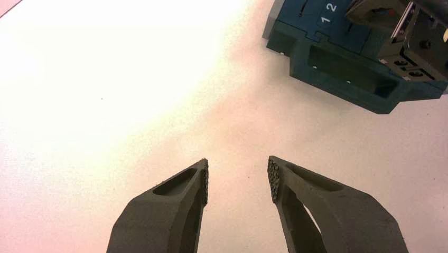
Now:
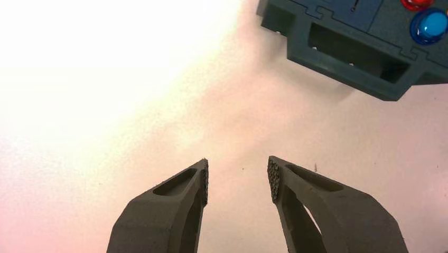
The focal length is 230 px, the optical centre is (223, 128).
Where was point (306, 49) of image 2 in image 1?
[307, 68]
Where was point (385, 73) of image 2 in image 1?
[378, 89]
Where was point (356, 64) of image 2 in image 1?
[352, 82]
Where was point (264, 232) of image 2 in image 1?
[269, 240]
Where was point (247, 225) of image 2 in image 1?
[252, 232]
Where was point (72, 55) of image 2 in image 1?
[97, 71]
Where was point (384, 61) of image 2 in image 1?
[376, 79]
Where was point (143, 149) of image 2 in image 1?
[157, 157]
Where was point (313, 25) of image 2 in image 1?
[312, 47]
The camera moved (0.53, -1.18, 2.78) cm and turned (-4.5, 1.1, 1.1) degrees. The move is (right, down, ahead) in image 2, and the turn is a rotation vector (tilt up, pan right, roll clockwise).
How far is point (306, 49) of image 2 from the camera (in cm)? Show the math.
In image 1: (307, 68)
Lens distortion: small
Corrected for the turn = (307, 68) rotated by (4.5, -1.1, -1.1) degrees = (303, 47)
Disparity in x = 303 − 306 = -3 px, too small to triangulate
Depth by eye ≈ 22.5 cm
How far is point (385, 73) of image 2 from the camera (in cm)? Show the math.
In image 1: (378, 89)
Lens distortion: small
Corrected for the turn = (378, 89) rotated by (4.5, -1.1, -1.1) degrees = (373, 68)
Disparity in x = 373 − 385 = -12 px
Pixels from centre = 373 − 223 = 150 px
Depth = (focal length × move right − pixels from centre × move ahead) ÷ disparity = (230 × 0.53 − 150 × 2.78) ÷ (-12) = (121.9 − 417) ÷ (-12) = -295.1 ÷ (-12) = 24.6 cm
